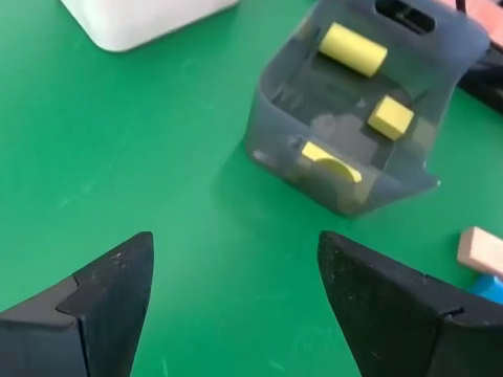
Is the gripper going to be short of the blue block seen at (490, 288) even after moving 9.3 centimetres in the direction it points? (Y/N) Y
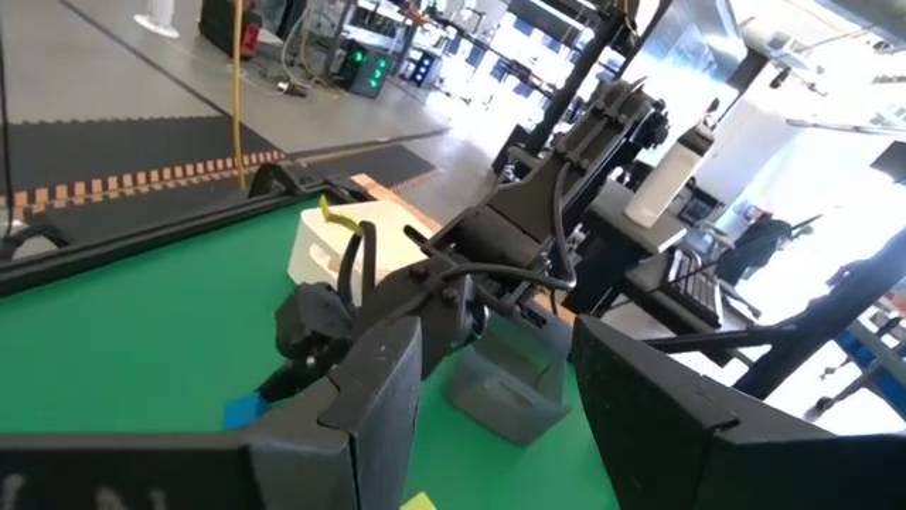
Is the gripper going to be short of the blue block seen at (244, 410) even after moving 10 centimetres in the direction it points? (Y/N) Y
